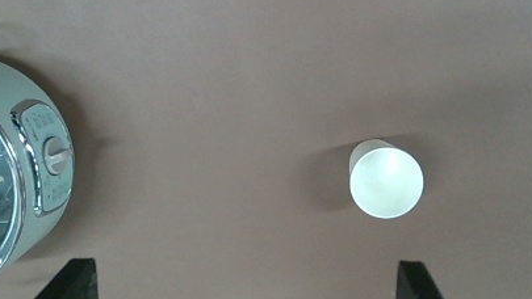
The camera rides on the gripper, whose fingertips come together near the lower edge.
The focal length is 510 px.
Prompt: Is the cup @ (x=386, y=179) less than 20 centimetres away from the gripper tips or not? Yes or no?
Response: no

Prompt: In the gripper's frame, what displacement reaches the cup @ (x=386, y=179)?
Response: 12.1 centimetres to the right; 5.5 centimetres down; 35.7 centimetres forward

